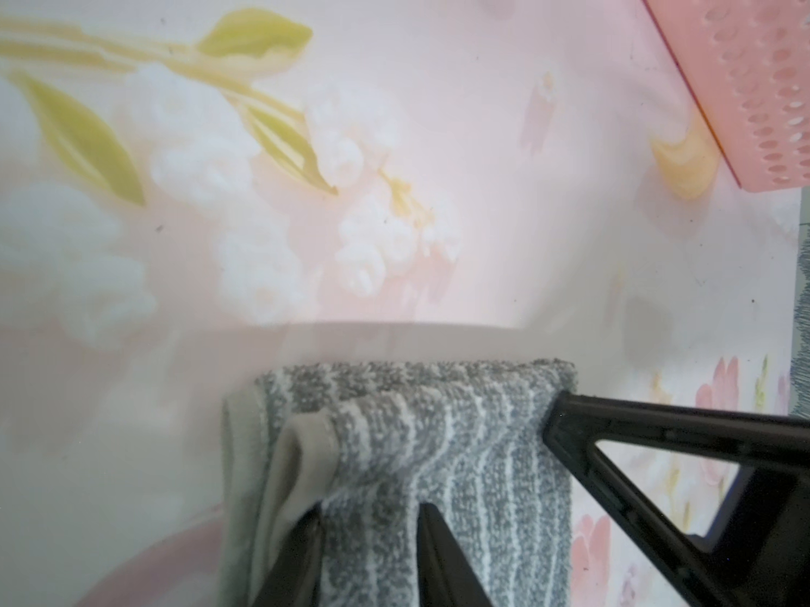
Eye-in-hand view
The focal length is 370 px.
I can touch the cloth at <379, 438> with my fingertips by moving 0.1 in right, 0.9 in up and 0.2 in forward.
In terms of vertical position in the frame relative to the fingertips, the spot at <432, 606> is further down.
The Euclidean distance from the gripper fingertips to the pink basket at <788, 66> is 12.2 in.
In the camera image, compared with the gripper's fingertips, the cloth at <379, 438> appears higher.
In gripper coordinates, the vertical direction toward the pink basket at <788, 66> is up.
